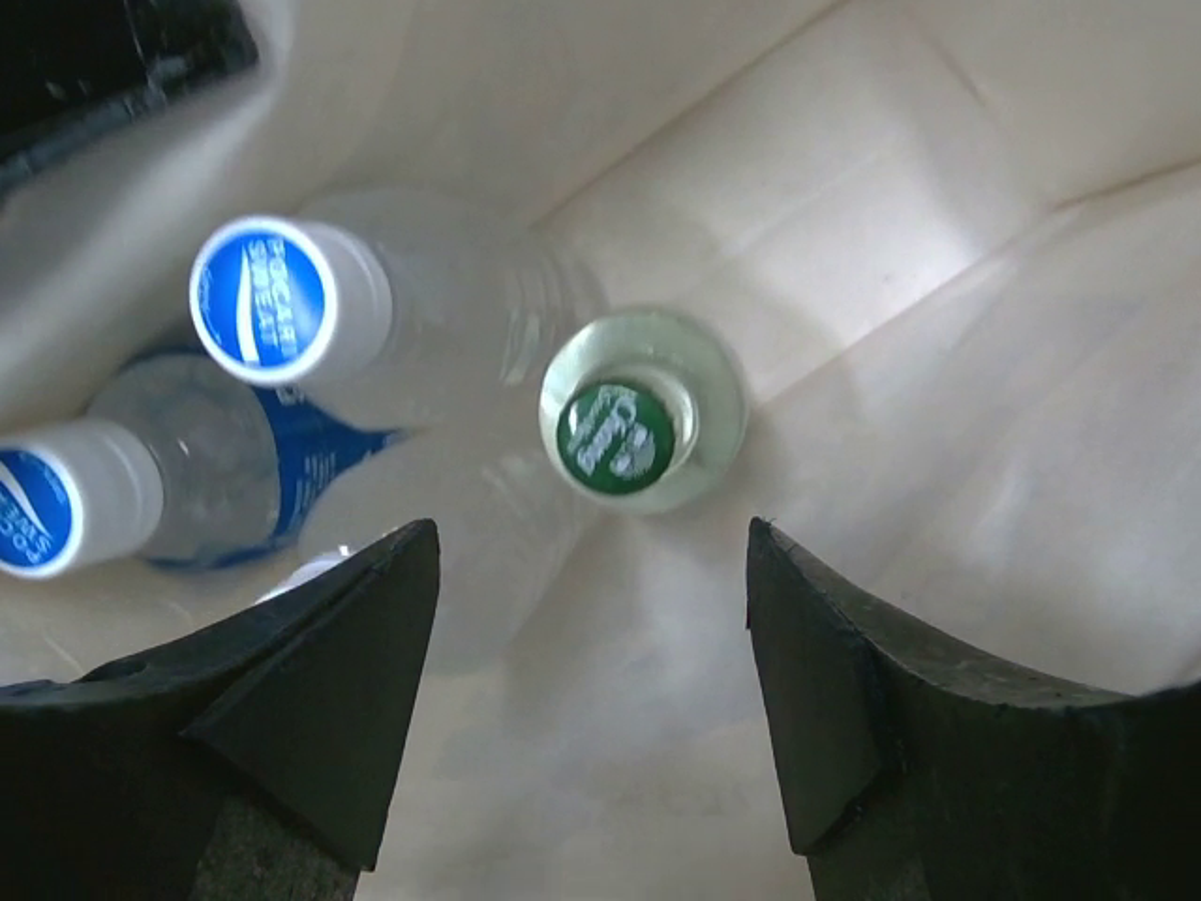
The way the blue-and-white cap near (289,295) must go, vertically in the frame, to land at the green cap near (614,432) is down.
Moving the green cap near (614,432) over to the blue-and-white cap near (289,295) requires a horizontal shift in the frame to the left.
